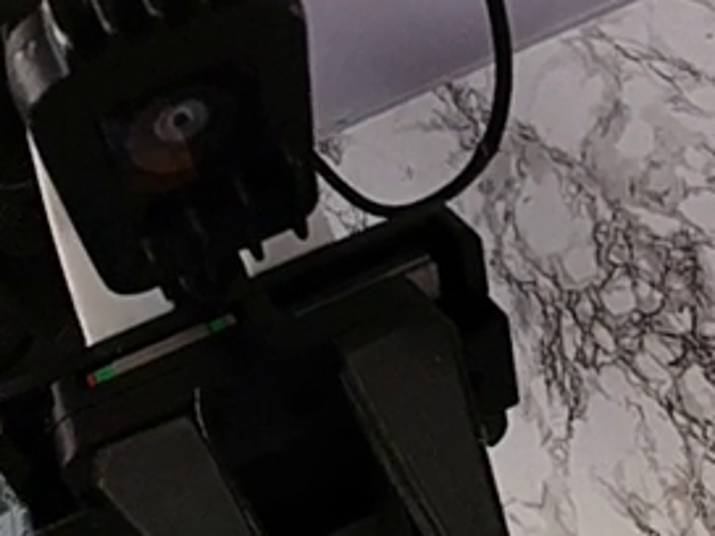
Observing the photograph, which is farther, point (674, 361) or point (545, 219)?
point (545, 219)

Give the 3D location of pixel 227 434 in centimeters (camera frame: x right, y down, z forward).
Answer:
(-2.3, 3.0, 15.9)

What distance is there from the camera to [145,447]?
0.146m

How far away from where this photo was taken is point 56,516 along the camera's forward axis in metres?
0.167

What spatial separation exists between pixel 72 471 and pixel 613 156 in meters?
0.590

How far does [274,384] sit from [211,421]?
0.042ft

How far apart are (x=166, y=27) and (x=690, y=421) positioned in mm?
485

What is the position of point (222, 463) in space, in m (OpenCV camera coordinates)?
(-0.022, 0.032, 0.145)

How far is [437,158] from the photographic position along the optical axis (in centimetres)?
73.4

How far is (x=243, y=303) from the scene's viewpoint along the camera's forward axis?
0.171m

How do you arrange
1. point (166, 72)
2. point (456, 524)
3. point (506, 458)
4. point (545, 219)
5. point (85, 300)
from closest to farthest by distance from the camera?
point (166, 72) < point (456, 524) < point (85, 300) < point (506, 458) < point (545, 219)

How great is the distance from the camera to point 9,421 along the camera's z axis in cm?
16.1

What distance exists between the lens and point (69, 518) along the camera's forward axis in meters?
0.166

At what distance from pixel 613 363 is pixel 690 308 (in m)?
0.064

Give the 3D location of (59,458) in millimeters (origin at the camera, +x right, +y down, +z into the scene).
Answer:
(-53, 34, 154)

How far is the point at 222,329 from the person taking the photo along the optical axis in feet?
0.545

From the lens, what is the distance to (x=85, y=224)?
119mm

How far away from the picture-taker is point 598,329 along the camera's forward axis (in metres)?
0.578

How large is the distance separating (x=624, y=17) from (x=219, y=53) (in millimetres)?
748

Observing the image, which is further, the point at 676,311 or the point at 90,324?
the point at 676,311

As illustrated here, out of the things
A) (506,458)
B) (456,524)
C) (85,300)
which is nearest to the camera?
(456,524)

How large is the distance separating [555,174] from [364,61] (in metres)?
0.225
